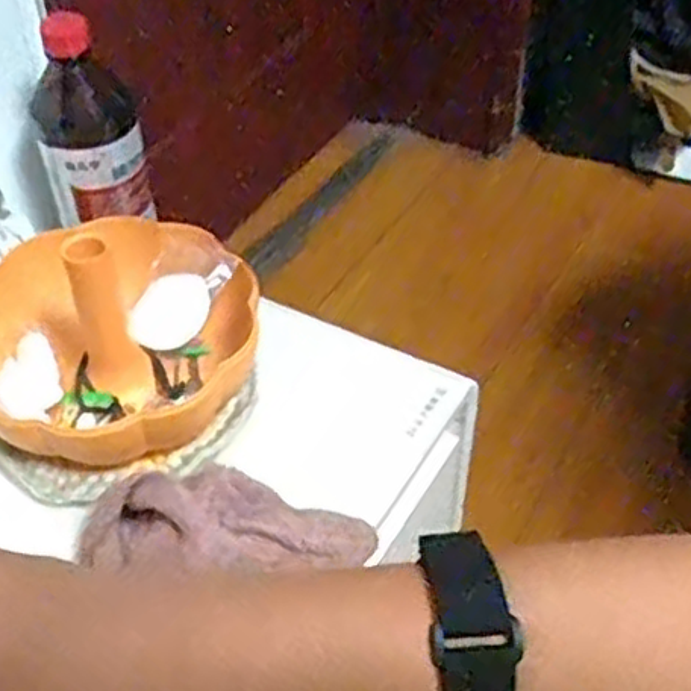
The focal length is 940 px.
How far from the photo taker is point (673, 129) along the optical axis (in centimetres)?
132.6

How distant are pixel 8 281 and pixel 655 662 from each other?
0.463 metres

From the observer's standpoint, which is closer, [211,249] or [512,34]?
[211,249]

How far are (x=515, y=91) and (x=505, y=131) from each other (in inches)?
2.63

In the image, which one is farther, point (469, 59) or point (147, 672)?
point (469, 59)

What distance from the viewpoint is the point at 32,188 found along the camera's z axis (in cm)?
64.8

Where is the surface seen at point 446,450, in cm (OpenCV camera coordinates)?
(6.9, 7.2, 64.2)

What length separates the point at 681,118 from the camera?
51.70 inches

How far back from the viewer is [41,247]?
0.623m

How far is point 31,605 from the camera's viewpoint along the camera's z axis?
11.40 inches

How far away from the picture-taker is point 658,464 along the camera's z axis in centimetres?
101.1

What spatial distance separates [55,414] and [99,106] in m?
0.196

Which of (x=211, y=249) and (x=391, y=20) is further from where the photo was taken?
(x=391, y=20)

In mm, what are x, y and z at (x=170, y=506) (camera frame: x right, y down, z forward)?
(-88, 81, 468)

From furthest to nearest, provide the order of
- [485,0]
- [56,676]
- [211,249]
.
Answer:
[485,0]
[211,249]
[56,676]

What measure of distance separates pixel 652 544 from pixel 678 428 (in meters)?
0.705

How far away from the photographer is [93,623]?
0.958ft

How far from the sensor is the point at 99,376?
1.884 feet

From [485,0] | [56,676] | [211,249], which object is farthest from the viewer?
[485,0]

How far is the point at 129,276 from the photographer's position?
2.063ft

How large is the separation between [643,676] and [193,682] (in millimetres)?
146

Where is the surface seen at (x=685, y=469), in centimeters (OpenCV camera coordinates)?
(36.1, 13.1, 99.5)

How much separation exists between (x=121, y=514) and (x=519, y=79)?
113.6 cm
